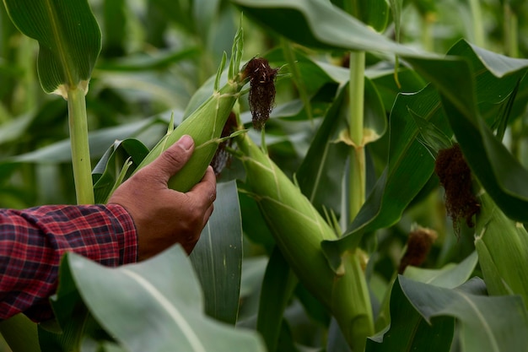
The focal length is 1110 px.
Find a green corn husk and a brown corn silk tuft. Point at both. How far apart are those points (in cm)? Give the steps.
Green corn husk: pixel (205, 123), depth ≈ 104.7 cm
Brown corn silk tuft: pixel (456, 186), depth ≈ 100.7 cm
Offset across the image ≈ 23.8 cm
Depth offset = 104.7 − 100.7 = 4.0 cm
Total distance = √(offset across the image² + depth offset²) = √(23.8² + 4.0²) = 24.1 cm
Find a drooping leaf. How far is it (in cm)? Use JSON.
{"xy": [220, 257], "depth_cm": 114.6}
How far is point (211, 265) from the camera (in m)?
1.144
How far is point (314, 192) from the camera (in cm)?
132.4
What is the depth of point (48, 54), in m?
1.072
